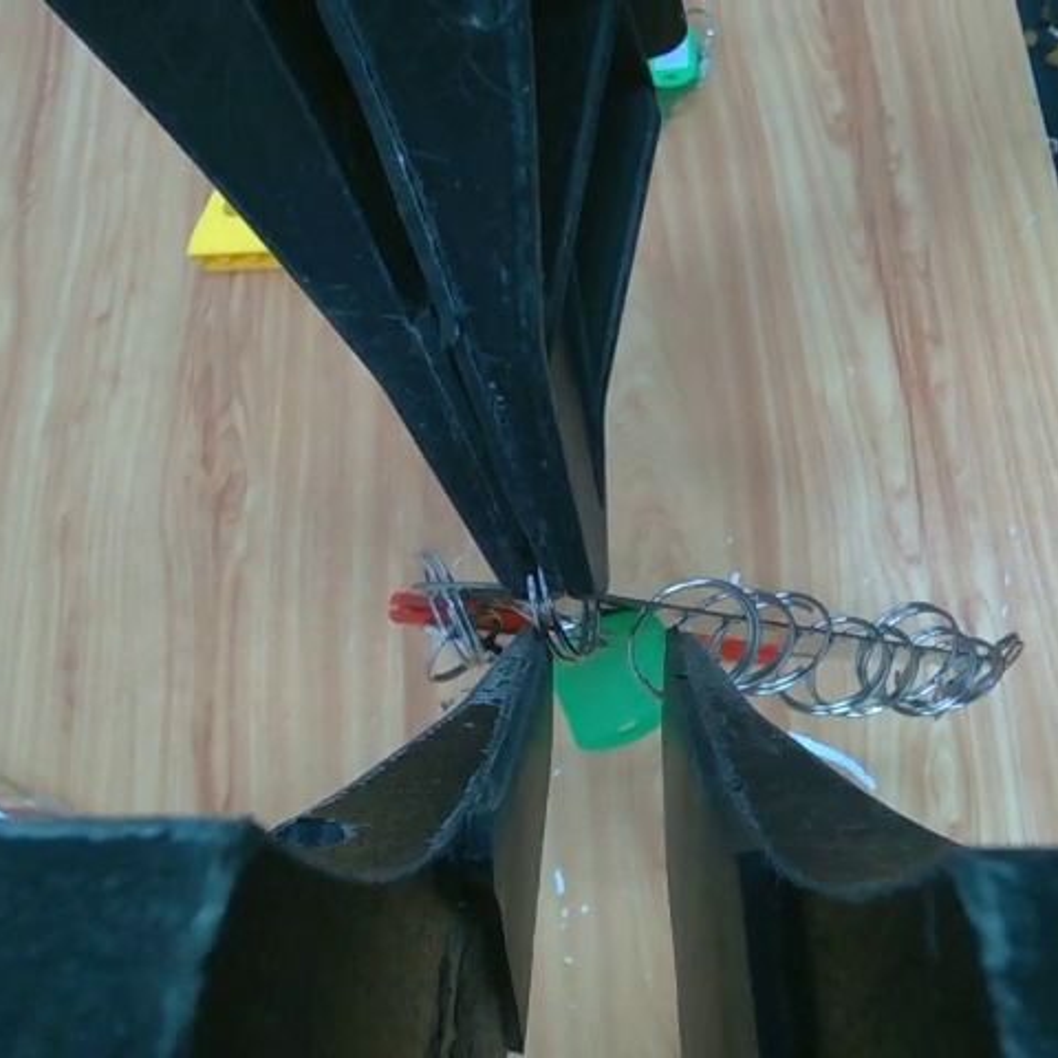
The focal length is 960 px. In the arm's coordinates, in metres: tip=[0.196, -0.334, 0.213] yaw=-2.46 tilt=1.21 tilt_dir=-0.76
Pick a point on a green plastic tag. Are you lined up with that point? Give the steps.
Green plastic tag: pixel (611, 702)
Where the gripper would land if lowered straight down: (624, 659)
Offset right in the image ≈ -0.004 m
Offset up in the image ≈ -0.005 m
Image right, in the arm's axes = (cos(yaw), sin(yaw)) = (cos(-2.46), sin(-2.46)) = (-0.777, -0.630)
Image up, in the arm's axes = (-sin(yaw), cos(yaw)) = (0.630, -0.777)
Move = offset right × image right + offset up × image up = -0.004 × (-0.777, -0.630) + (-0.005) × (0.630, -0.777) = (0.000, 0.006) m
New position = tip + move = (0.196, -0.334) + (0.000, 0.006) = (0.196, -0.328) m
Length of the move = √(0.000² + 0.006²) = 0.006 m
Lined up (within 0.02 m)? 0.006 < 0.02, so yes
